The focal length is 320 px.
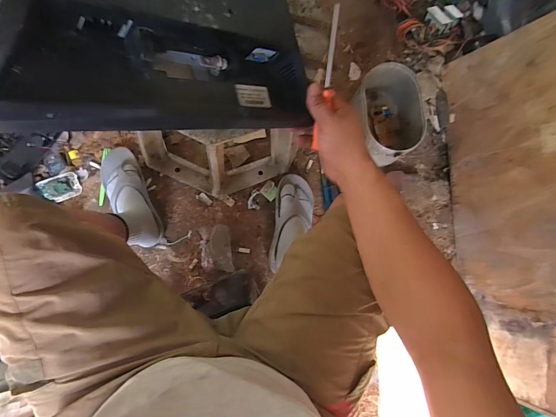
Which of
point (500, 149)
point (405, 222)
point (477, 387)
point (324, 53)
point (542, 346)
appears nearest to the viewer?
point (477, 387)

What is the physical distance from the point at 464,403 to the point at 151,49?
0.39m

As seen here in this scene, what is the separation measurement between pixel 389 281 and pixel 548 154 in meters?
0.70

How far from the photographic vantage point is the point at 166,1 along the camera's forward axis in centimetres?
25.5

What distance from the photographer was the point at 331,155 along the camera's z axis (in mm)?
389

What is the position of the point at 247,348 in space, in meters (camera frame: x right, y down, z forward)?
(-0.042, 0.190, 0.434)

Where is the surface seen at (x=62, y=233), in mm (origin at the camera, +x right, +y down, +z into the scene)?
(-282, 33, 402)

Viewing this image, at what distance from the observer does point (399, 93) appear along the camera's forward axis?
90.3 cm

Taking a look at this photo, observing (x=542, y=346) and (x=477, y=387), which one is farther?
(x=542, y=346)

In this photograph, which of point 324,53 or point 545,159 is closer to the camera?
point 324,53

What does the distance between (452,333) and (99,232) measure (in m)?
0.47

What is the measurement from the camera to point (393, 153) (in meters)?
0.82

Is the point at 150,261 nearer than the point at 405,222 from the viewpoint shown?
No

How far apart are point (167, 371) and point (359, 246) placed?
25.7 centimetres

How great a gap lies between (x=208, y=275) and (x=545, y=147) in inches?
34.77

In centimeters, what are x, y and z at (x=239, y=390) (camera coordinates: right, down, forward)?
(-3.7, 17.3, 30.5)

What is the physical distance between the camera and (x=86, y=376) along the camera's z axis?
0.38 metres

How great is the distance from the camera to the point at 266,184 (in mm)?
921

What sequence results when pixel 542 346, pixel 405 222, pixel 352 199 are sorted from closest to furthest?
pixel 405 222 < pixel 352 199 < pixel 542 346

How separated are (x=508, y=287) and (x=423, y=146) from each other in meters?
0.43

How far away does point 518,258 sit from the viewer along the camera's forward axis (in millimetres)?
811

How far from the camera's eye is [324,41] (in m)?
0.59

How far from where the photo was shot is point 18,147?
76.4 cm
